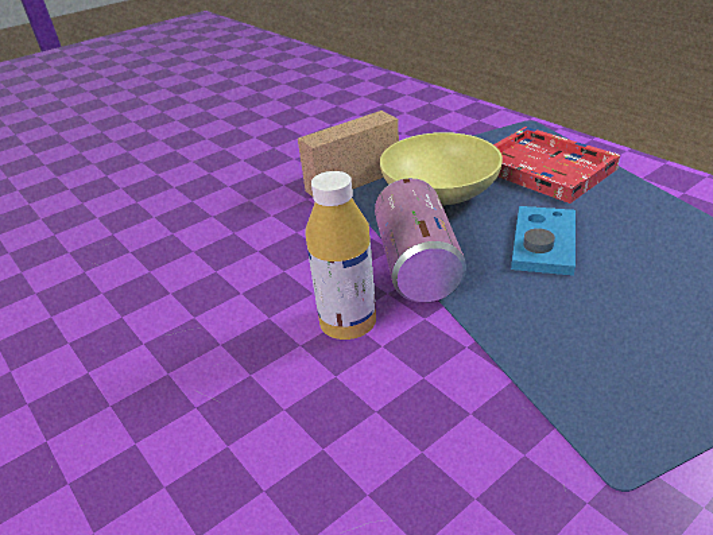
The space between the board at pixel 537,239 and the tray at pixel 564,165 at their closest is 1.2 inches.
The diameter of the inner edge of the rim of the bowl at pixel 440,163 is 5.1 inches.
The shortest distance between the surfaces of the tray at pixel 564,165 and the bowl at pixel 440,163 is 0.6 inches.
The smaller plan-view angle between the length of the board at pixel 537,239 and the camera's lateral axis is 74°.
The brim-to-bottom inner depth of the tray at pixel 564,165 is 0.5 inches.
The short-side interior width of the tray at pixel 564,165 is 3.5 inches.
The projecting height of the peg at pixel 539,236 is 0.4 inches.
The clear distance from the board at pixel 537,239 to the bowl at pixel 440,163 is 1.5 inches.
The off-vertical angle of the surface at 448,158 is 47°.
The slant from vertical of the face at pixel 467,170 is 55°.
